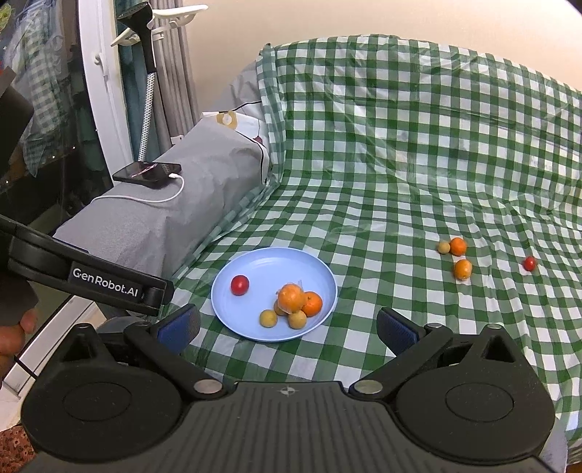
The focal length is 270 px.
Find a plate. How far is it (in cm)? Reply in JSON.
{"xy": [269, 268], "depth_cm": 47.7}
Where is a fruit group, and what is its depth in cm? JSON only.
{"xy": [314, 302], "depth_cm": 38.6}
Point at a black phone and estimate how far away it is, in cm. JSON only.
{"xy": [150, 174], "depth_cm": 45.0}
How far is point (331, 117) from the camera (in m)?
0.689
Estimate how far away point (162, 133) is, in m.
0.897
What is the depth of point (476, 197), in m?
0.605
